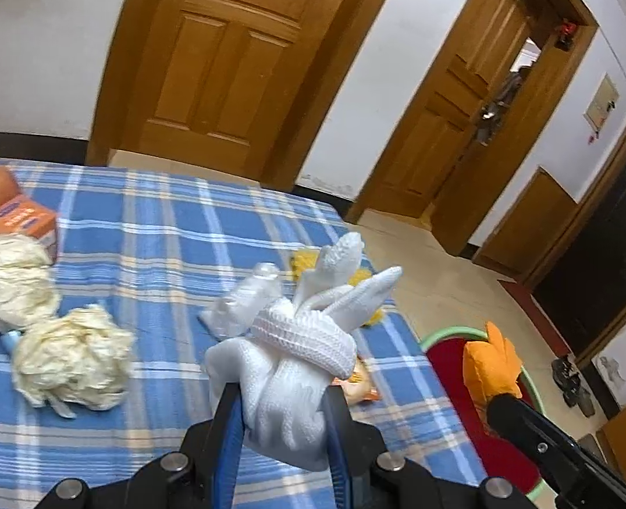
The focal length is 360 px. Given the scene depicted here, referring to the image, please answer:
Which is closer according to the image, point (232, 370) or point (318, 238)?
point (232, 370)

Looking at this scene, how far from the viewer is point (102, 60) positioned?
1083mm

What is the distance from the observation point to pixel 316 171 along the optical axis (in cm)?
171.0

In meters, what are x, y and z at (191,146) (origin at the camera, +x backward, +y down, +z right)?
(-1.663, -0.552, -0.591)

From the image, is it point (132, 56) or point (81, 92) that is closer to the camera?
point (81, 92)

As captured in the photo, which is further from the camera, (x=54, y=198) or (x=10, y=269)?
(x=54, y=198)

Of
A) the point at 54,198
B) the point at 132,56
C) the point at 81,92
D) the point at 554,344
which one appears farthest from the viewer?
the point at 554,344

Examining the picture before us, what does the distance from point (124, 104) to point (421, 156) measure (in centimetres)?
175.8

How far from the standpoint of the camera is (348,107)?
5.035 ft

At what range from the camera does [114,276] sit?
0.244 m

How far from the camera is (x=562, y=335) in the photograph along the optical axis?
7.701 ft

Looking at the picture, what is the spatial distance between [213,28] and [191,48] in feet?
0.450

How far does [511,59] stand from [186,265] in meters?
2.607

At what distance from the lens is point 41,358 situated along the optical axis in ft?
0.415

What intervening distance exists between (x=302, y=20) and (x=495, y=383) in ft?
5.635

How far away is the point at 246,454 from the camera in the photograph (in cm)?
18.2

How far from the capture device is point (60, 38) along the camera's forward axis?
0.949 metres

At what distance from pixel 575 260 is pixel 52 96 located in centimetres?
355.0

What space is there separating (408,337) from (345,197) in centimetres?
156.1

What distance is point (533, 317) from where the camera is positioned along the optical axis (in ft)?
7.537

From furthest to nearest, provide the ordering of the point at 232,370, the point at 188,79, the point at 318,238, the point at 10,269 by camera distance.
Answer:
the point at 188,79, the point at 318,238, the point at 10,269, the point at 232,370

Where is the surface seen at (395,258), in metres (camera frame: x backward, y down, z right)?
(-1.867, 0.015, 0.439)

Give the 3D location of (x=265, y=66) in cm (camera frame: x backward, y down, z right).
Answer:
(-152.1, -89.8, -20.8)
